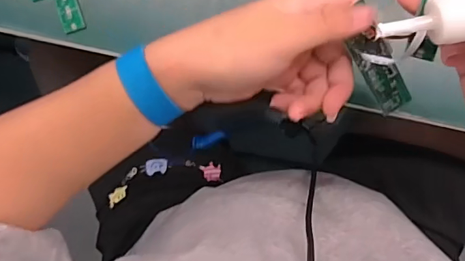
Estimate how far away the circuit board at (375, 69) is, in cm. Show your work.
Edge pixels: (359, 34), (399, 108)
True size ~ 5.4 cm
Apparent size = sqrt((399 - 359)**2 + (108 - 34)**2) = 84 px
Focal length ~ 450 px
Distance = focal length * true size / apparent size = 450 * 5.4 / 84 = 28.9 cm
